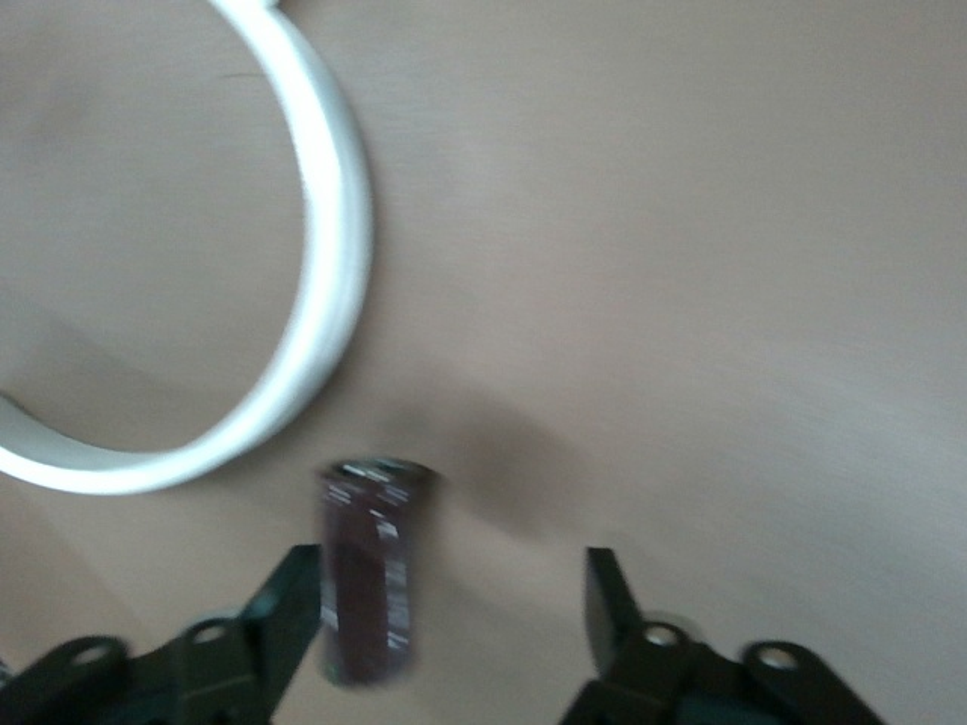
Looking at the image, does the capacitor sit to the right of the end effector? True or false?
False

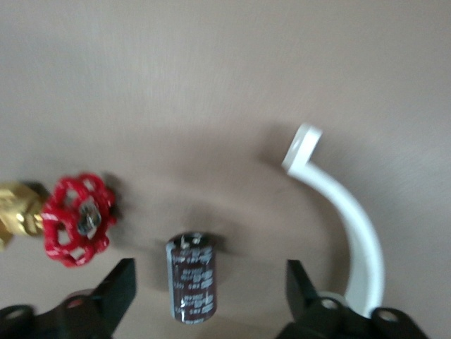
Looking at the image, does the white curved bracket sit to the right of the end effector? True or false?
True

